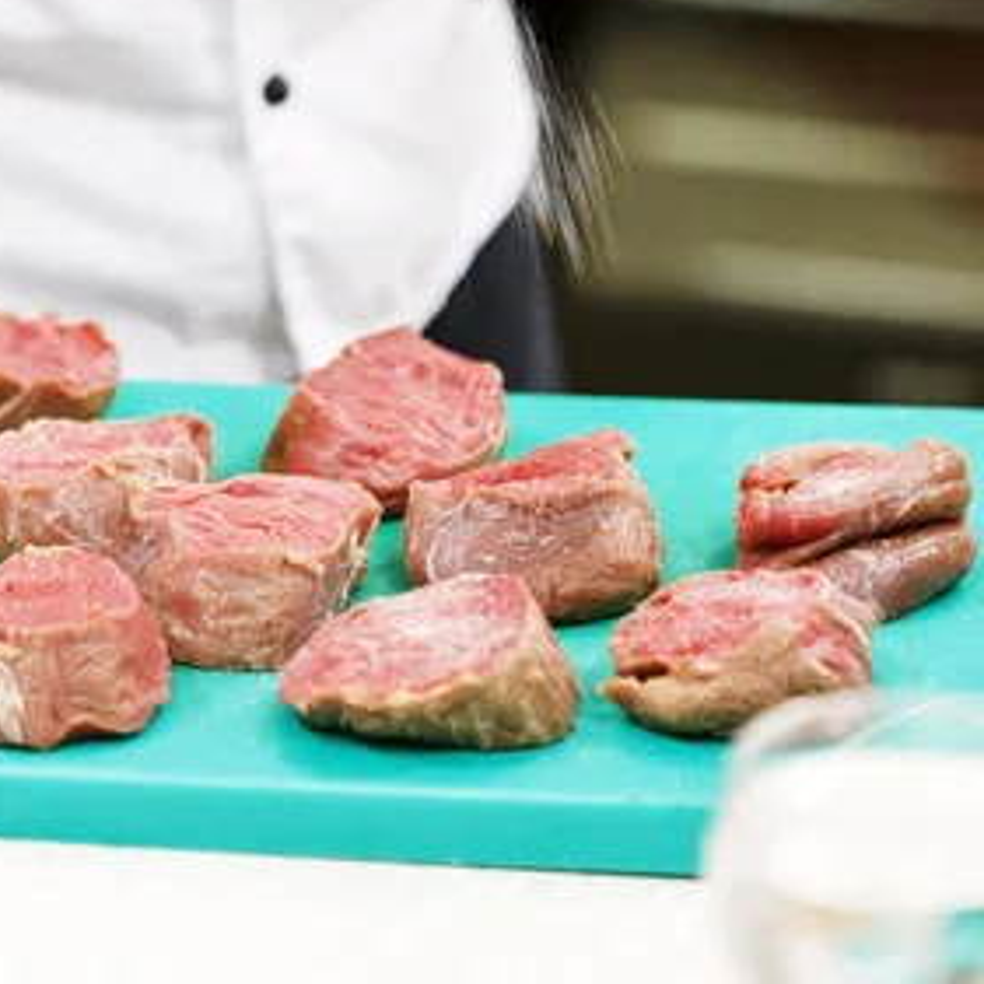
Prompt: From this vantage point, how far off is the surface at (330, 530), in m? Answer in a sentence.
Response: Seen from the camera, the surface at (330, 530) lies at a depth of 1.510 m.

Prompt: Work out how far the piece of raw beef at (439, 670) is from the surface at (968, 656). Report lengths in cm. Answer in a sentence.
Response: Measured in 3D, the distance from the piece of raw beef at (439, 670) to the surface at (968, 656) is 16.5 cm.

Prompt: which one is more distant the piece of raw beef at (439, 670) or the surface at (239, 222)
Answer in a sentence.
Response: Comparing the surface at (239, 222) and the piece of raw beef at (439, 670), the more distant object is the surface at (239, 222).

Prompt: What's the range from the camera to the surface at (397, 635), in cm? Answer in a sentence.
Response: The camera is separated from the surface at (397, 635) by 145.3 cm.

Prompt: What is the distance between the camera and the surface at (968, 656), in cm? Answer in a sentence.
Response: The depth of the surface at (968, 656) is 148.8 cm.

